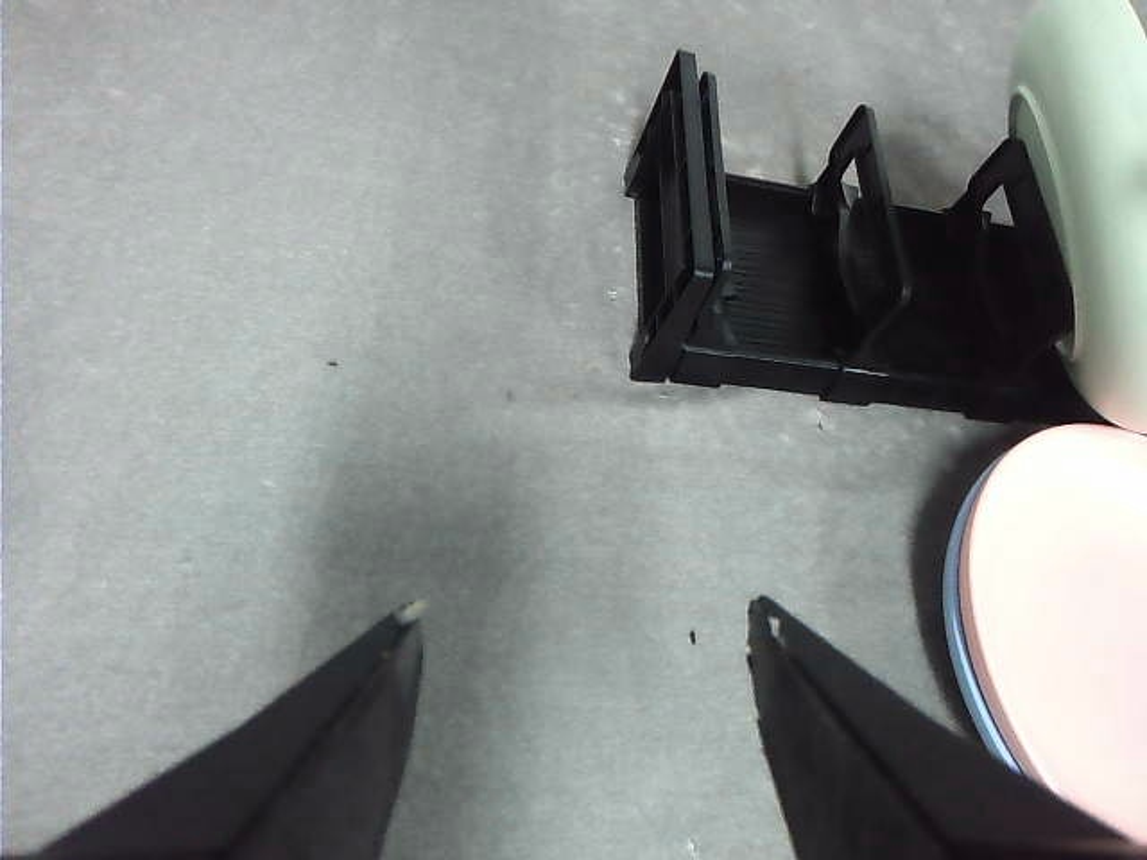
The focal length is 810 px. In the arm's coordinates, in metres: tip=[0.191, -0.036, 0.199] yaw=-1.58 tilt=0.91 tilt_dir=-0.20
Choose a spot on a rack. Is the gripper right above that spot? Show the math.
Rack: at (753, 289)
Spot straight below the gripper: (466, 784)
Error right in the picture ≈ 0.122 m
Error up in the picture ≈ 0.224 m
Picture right, in the arm's axes = (cos(yaw), sin(yaw)) = (cos(-1.58), sin(-1.58)) = (-0.009, -1.000)
Picture up, in the arm's axes = (-sin(yaw), cos(yaw)) = (1.000, -0.009)
Move = error right × picture right + error up × picture up = 0.122 × (-0.009, -1.000) + 0.224 × (1.000, -0.009) = (0.223, -0.124) m
Target = tip + move = (0.191, -0.036) + (0.223, -0.124) = (0.414, -0.160) m
Distance to move = √(0.223² + (-0.124)²) = 0.255 m
Lined up (within 0.02 m)? 0.255 ≥ 0.02, so no
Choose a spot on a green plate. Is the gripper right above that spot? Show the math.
Green plate: at (1094, 215)
Spot straight below the gripper: (466, 784)
Error right in the picture ≈ 0.199 m
Error up in the picture ≈ 0.178 m
Picture right, in the arm's axes = (cos(yaw), sin(yaw)) = (cos(-1.58), sin(-1.58)) = (-0.009, -1.000)
Picture up, in the arm's axes = (-sin(yaw), cos(yaw)) = (1.000, -0.009)
Move = error right × picture right + error up × picture up = 0.199 × (-0.009, -1.000) + 0.178 × (1.000, -0.009) = (0.176, -0.201) m
Target = tip + move = (0.191, -0.036) + (0.176, -0.201) = (0.367, -0.237) m
Distance to move = √(0.176² + (-0.201)²) = 0.267 m
Lined up (within 0.02 m)? 0.267 ≥ 0.02, so no
